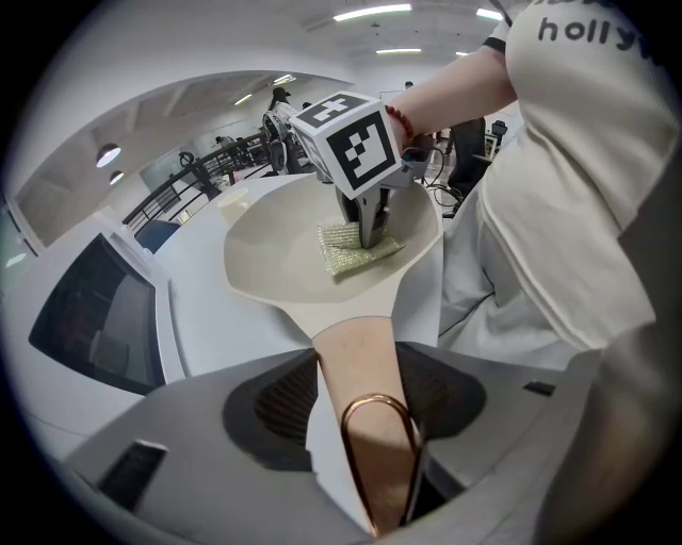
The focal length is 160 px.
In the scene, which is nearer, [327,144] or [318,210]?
[327,144]

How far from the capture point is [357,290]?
22.5 cm

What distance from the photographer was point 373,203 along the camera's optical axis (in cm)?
18.2

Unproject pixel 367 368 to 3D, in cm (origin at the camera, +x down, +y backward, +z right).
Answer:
(6.9, -9.9, 1.1)

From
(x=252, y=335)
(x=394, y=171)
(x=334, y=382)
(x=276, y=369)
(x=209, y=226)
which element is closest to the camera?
(x=276, y=369)

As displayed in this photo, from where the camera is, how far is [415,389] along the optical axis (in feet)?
0.275

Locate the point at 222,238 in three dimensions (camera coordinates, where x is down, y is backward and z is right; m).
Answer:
(-0.083, -0.380, -0.362)

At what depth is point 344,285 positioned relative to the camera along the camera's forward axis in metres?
0.235

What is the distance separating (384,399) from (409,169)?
0.710ft

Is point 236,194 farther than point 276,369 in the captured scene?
Yes

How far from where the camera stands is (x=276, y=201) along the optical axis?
0.294m

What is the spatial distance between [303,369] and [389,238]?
22.5 centimetres

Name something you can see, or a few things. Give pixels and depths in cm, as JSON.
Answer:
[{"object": "scrubber", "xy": [343, 256], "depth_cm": 25.1}, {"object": "pan", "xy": [272, 249], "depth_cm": 28.0}]

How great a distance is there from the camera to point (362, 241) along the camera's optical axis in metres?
0.242

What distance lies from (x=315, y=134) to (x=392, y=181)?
0.329 feet

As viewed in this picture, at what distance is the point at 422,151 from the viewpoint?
0.562ft

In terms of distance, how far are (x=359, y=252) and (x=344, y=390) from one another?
0.632 ft

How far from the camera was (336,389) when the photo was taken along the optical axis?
0.097m
